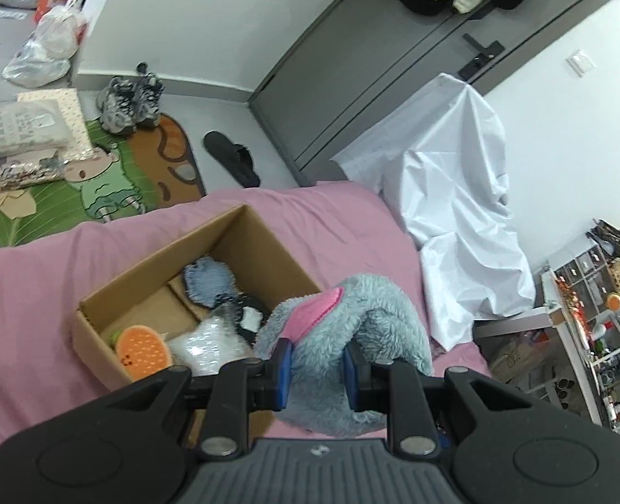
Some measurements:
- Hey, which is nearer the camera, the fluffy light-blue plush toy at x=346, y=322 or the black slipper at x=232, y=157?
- The fluffy light-blue plush toy.
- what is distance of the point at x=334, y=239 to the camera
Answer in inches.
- About 22.2 in.
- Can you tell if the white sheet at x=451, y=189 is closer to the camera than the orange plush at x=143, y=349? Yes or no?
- No.
